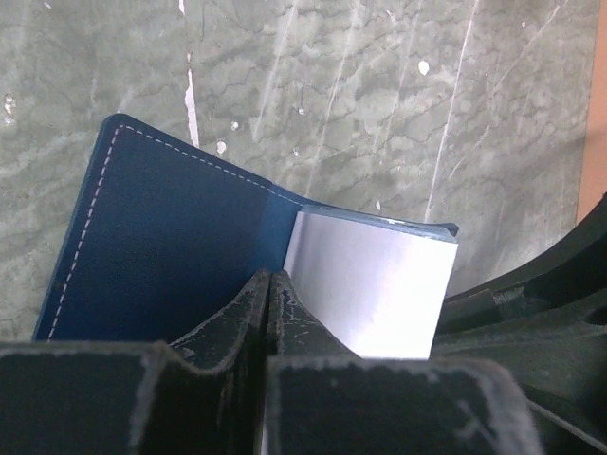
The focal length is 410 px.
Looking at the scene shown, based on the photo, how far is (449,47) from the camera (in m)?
0.203

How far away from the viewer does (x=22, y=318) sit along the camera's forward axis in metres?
0.106

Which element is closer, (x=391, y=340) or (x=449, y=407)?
(x=449, y=407)

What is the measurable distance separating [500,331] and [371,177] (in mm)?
79

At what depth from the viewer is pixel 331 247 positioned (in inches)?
5.62

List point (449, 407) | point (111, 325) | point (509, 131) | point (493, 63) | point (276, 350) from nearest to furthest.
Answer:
point (449, 407) < point (276, 350) < point (111, 325) < point (493, 63) < point (509, 131)

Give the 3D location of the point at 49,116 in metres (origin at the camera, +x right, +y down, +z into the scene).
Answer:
(-0.066, -0.029, 0.104)

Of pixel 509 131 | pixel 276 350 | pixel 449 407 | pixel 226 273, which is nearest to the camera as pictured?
pixel 449 407

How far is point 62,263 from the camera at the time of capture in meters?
0.107

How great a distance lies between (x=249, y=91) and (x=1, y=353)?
4.74 inches

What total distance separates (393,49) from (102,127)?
0.415 feet

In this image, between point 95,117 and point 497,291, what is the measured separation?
162 millimetres

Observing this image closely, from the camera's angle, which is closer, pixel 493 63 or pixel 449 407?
pixel 449 407

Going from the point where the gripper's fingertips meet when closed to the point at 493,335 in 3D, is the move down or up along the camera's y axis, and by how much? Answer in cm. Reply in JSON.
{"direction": "down", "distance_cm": 2.0}

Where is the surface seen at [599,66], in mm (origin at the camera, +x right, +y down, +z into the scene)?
(219, -119, 309)

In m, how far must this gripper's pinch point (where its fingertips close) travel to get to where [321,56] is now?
0.086

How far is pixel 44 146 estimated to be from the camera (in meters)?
0.104

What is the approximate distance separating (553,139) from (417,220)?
152mm

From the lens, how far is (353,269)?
0.464 ft

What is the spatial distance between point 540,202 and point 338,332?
0.709ft

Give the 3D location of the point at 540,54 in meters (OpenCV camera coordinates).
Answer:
(0.147, -0.108, 0.259)

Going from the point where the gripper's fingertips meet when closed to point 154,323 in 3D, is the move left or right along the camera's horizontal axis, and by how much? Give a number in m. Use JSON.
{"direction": "left", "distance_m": 0.034}

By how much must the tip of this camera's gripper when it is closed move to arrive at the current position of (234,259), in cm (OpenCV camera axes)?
(-1.1, -0.8, -1.1)

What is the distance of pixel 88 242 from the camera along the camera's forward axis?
0.355 feet

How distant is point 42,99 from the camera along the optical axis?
0.102m

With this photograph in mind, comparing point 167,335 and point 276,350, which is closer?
point 276,350

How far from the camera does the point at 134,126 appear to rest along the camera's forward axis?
115 mm
